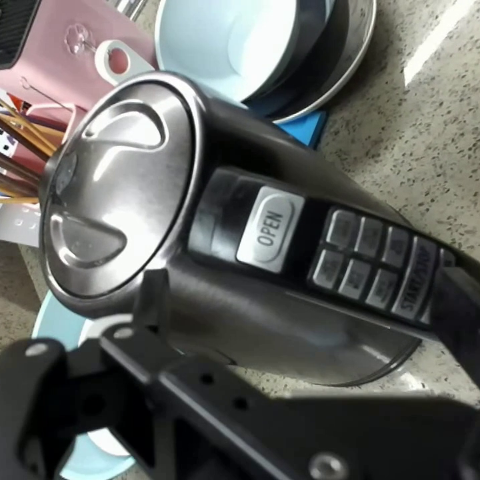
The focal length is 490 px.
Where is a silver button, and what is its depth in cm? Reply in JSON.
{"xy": [275, 212], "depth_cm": 17.6}
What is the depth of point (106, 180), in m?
0.218
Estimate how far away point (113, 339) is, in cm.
11.2
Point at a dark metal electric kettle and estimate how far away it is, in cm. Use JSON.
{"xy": [186, 192], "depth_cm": 18.6}
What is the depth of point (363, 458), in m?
0.072
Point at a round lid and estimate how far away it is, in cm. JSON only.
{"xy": [118, 182], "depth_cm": 21.3}
